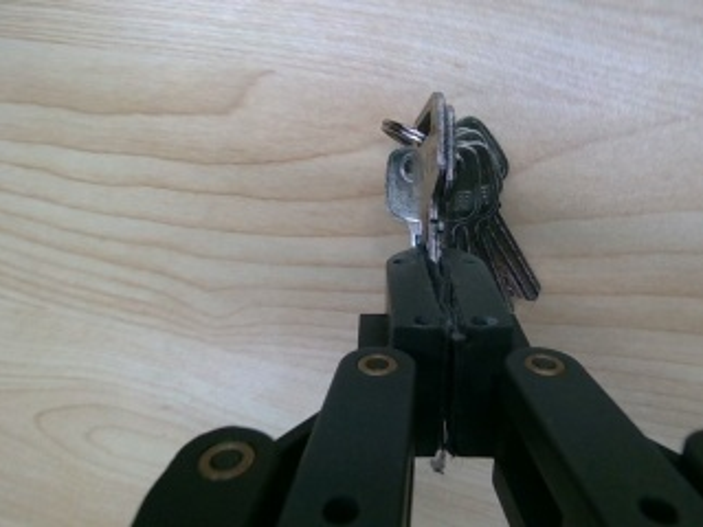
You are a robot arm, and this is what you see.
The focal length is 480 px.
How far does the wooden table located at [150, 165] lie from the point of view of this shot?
5.9 inches

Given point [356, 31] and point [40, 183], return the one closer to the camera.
point [356, 31]

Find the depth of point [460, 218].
4.0 inches

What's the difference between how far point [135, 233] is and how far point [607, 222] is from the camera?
1.5 inches

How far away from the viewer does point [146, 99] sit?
5.8 inches

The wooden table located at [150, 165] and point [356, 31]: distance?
2.9 inches

